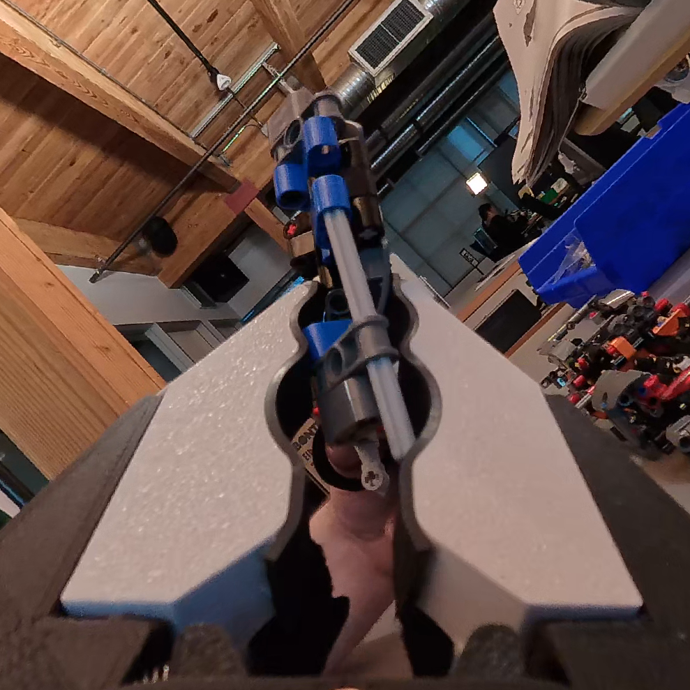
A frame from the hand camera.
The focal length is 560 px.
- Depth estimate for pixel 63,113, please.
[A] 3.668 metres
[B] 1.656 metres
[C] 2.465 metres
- [A] 3.668 metres
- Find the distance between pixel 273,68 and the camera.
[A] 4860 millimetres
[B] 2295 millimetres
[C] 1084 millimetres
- [A] 4860 millimetres
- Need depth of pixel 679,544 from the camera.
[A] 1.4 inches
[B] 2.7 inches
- [B] 2.7 inches
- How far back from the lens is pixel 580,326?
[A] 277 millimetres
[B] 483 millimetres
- [B] 483 millimetres
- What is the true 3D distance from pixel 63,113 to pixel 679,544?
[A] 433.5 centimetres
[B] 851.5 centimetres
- [A] 433.5 centimetres
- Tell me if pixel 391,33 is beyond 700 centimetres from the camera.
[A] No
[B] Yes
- [A] No
